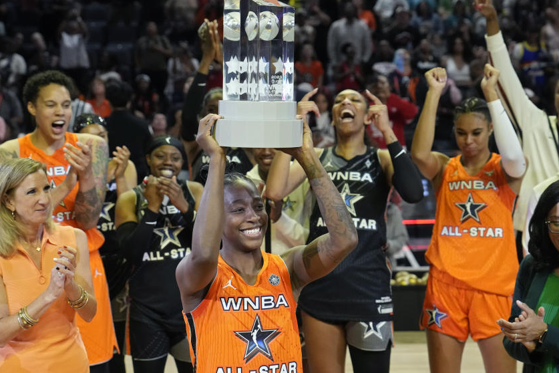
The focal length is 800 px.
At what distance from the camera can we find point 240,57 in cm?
253

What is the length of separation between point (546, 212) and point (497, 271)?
113 cm

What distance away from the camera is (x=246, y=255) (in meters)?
2.69

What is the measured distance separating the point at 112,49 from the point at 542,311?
34.0 ft

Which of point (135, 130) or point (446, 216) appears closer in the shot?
point (446, 216)

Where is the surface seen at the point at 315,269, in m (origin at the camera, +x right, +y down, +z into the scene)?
(0.12, 0.28, 2.68)

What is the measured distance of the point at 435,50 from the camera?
11185mm

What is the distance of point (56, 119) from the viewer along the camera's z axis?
151 inches

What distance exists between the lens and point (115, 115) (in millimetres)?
5953

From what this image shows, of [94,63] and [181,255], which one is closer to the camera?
[181,255]

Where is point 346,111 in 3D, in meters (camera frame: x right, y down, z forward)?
(0.34, -0.37, 4.01)

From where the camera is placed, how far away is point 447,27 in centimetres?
1190

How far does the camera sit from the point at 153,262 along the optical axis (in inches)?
157

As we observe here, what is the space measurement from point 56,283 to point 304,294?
4.52 feet

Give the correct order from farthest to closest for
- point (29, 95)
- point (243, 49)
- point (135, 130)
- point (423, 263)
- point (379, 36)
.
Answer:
point (379, 36), point (423, 263), point (135, 130), point (29, 95), point (243, 49)

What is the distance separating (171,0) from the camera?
12.3 metres

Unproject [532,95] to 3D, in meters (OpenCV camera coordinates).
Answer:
(2.99, -1.08, 9.44)

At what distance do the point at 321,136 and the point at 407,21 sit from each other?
4.44 meters

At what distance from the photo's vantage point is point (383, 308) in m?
3.87

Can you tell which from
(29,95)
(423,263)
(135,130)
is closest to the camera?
(29,95)

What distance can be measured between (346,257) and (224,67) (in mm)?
1626

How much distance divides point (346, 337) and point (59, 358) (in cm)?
144

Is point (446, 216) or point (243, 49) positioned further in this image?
point (446, 216)
